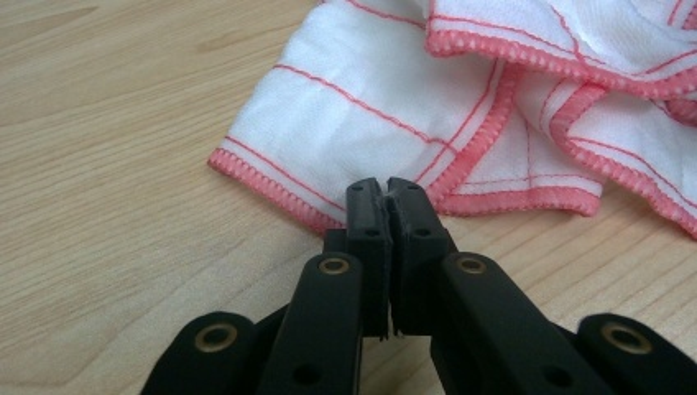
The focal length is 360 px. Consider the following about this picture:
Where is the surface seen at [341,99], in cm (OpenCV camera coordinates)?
(-0.2, -3.5, 12.8)

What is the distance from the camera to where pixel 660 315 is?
98 millimetres

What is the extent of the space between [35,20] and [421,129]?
0.186 meters

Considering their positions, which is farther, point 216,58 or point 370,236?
point 216,58

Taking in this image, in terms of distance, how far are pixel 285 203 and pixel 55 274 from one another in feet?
0.243

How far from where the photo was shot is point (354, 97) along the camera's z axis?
12.8cm

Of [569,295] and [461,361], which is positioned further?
[569,295]

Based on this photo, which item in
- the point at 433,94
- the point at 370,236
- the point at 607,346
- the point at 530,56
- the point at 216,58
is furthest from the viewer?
the point at 216,58

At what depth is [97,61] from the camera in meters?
0.151

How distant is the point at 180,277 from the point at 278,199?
0.038 m

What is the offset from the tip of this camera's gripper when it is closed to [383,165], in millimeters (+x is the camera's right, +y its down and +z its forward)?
(2, -17, 7)

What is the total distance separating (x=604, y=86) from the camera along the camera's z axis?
3.97 inches

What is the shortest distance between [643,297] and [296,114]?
11.9 cm

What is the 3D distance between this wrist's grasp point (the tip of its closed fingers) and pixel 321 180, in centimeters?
2.3

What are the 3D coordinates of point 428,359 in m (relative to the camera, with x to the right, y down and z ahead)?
(0.022, 0.044, 0.095)

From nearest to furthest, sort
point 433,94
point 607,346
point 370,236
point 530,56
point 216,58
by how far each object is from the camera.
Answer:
1. point 607,346
2. point 370,236
3. point 530,56
4. point 433,94
5. point 216,58

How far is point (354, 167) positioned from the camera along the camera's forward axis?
0.119m

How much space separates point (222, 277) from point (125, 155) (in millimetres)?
62

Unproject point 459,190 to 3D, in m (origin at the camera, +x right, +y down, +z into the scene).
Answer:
(0.036, -0.002, 0.115)

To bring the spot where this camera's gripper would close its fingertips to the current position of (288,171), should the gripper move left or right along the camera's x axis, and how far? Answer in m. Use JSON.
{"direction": "left", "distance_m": 0.030}

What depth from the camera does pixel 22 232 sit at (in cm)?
11.6

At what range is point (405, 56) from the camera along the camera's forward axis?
13.3 cm

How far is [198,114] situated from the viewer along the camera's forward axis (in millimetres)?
136

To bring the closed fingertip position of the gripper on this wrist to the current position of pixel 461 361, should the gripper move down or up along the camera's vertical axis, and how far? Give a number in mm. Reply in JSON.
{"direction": "down", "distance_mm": 22}

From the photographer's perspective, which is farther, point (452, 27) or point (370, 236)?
point (452, 27)

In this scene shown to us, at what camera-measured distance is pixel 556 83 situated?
106mm

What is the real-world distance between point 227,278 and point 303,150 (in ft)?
0.154
